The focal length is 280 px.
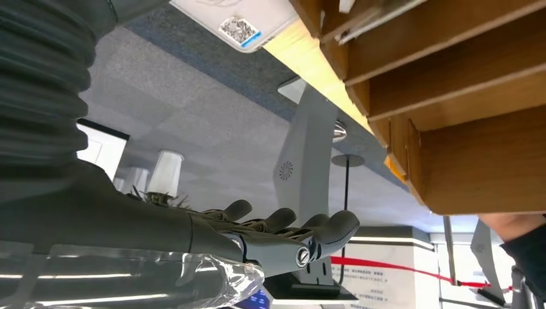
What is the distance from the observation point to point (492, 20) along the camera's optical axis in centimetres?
10.8

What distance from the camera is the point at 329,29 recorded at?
13.7cm

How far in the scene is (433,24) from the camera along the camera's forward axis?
4.95 inches

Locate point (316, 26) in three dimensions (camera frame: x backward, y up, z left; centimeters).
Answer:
(-13.9, 6.6, -2.2)

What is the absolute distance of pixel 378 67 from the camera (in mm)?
139

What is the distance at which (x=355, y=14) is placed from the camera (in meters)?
0.129

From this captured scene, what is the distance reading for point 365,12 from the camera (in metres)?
0.124

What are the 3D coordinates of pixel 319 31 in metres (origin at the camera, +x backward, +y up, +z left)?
(-0.140, 0.064, -0.024)

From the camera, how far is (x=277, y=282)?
3.513 feet

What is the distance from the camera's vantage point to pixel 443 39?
119mm

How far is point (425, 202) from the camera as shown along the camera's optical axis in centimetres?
19.7

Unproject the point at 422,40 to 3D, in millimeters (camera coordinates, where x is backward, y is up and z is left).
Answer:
(-126, 54, -69)
